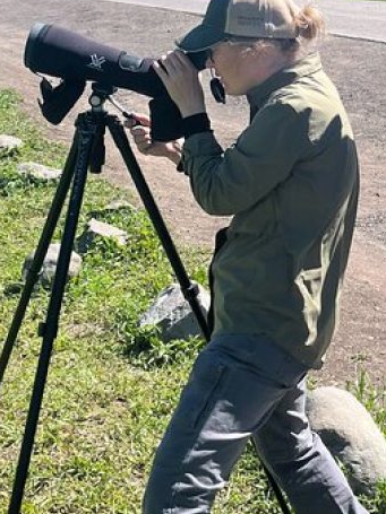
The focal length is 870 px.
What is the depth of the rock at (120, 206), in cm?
684.0
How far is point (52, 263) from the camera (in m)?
5.299
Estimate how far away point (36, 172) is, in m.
7.707
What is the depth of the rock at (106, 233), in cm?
601.6
